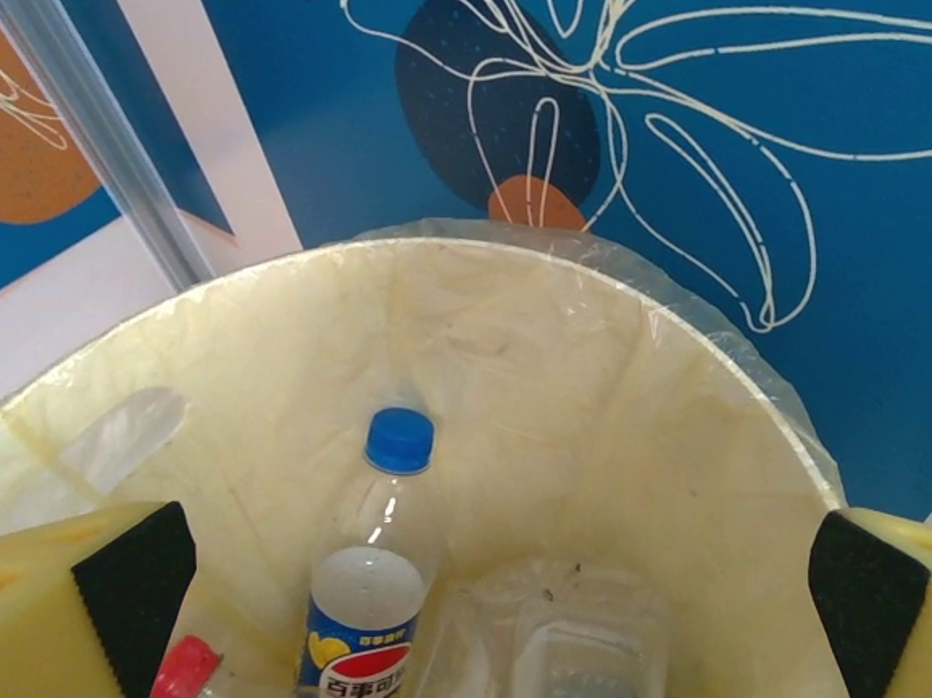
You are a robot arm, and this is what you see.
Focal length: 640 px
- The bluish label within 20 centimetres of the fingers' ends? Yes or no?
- No
